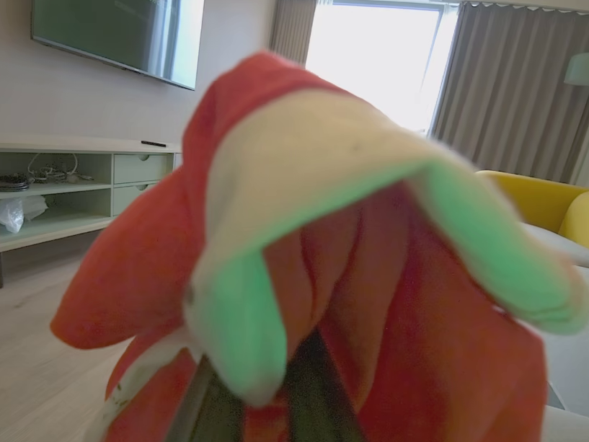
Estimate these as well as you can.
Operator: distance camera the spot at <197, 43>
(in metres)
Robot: Around 2.309 m.
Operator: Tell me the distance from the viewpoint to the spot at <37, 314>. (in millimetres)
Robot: Around 1066 mm.
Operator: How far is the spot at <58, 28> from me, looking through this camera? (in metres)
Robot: Around 1.398 m.
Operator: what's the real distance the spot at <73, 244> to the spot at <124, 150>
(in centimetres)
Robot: Around 54.6 cm.
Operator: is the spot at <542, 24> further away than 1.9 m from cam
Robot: Yes.
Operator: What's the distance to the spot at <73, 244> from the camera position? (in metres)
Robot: Around 1.642 m.
